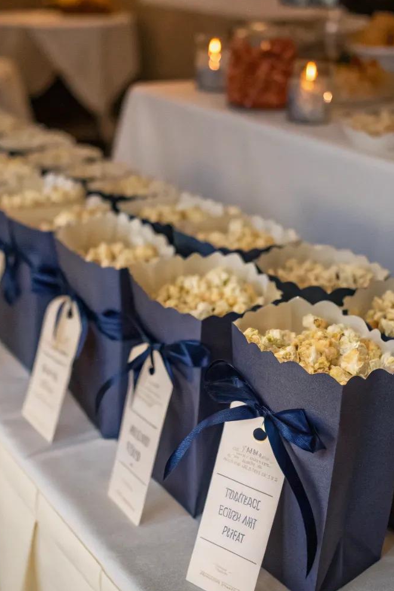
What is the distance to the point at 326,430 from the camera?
584mm

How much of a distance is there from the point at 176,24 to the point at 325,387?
4153 millimetres

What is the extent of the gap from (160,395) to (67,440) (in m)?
0.18

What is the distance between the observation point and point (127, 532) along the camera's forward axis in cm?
72

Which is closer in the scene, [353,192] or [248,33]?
[353,192]

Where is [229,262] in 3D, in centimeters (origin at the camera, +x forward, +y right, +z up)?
(85, 4, 4)

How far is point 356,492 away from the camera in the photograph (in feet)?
2.12

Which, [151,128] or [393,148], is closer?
[393,148]

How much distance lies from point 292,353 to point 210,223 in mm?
415

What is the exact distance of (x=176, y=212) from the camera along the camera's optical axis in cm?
109

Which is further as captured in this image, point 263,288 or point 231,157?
point 231,157

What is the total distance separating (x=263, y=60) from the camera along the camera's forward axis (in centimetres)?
153

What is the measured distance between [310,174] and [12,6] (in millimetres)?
4537

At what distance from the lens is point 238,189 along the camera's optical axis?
1567 mm

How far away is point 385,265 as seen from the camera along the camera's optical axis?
3.86ft

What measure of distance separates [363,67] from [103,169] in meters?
0.68

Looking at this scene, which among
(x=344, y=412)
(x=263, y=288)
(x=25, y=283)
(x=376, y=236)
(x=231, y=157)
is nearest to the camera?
(x=344, y=412)

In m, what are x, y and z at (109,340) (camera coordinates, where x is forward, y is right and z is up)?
(0.81, -0.10, -0.05)

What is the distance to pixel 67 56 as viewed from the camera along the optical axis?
13.9ft

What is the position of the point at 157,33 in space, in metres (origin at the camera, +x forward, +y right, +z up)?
(4.53, -0.25, 1.67)

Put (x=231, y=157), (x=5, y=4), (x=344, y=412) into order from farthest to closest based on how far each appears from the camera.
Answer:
(x=5, y=4)
(x=231, y=157)
(x=344, y=412)

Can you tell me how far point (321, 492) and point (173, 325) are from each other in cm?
21

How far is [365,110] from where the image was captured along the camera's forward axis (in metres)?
1.57
